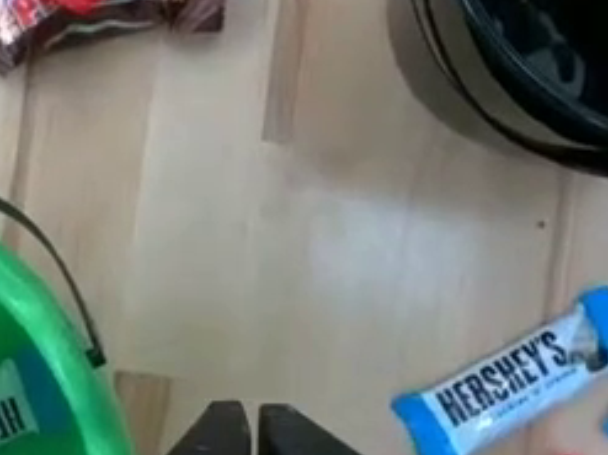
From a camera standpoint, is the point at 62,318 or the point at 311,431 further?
the point at 62,318

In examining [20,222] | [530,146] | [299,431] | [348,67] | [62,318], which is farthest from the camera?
[348,67]

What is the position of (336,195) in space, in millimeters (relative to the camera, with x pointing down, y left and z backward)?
(-12, -11, -318)

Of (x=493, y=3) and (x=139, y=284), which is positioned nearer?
(x=139, y=284)

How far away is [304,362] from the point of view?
1.028ft

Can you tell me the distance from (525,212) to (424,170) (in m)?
0.04

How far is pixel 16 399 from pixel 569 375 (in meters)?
0.21

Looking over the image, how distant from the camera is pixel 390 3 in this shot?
32.5 cm

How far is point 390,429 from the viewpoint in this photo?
31.7 centimetres

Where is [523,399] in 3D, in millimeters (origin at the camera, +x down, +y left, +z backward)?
(66, -81, -312)

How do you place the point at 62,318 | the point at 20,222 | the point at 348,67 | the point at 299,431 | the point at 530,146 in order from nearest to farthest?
the point at 299,431 < the point at 62,318 < the point at 530,146 < the point at 20,222 < the point at 348,67

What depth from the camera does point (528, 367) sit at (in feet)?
1.03

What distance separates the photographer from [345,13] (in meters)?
0.32

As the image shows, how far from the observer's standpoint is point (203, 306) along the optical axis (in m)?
0.31

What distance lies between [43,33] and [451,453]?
0.22m

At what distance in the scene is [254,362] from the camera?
0.31m

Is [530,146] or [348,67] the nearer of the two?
[530,146]

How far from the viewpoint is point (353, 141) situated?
1.051ft

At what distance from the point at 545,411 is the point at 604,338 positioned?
0.118 feet

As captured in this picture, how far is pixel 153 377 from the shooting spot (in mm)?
304

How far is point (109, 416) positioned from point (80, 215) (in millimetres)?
149

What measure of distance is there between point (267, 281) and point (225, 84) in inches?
3.08

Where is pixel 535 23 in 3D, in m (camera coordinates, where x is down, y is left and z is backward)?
(-0.077, -0.086, -0.329)
